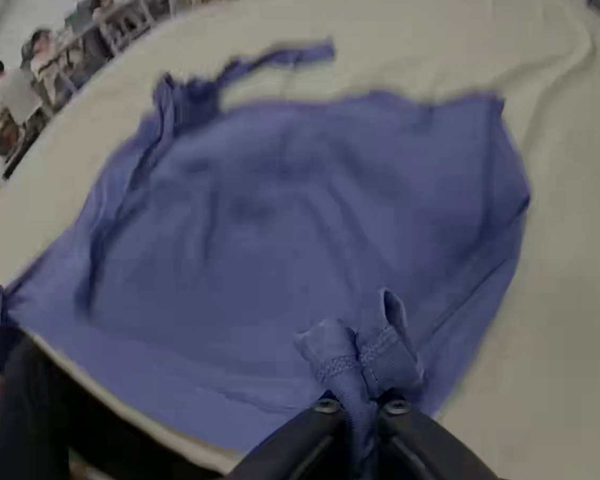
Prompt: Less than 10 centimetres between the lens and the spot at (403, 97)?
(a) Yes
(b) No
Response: b

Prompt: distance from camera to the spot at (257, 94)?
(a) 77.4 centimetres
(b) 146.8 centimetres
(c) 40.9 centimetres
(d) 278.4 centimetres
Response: c

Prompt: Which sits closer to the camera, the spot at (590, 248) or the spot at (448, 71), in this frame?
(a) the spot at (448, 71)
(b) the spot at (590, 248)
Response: b

